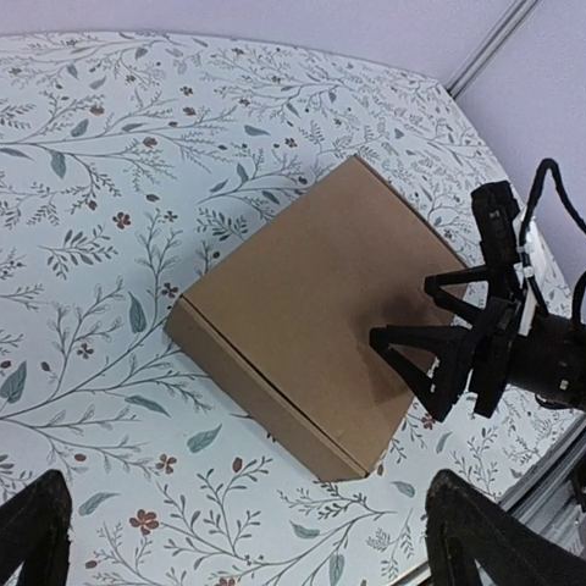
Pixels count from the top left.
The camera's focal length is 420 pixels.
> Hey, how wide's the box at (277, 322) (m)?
0.172 m
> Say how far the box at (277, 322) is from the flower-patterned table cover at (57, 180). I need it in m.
0.243 m
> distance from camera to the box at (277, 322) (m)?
0.292 m
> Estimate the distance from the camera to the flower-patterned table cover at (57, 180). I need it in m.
0.354 m
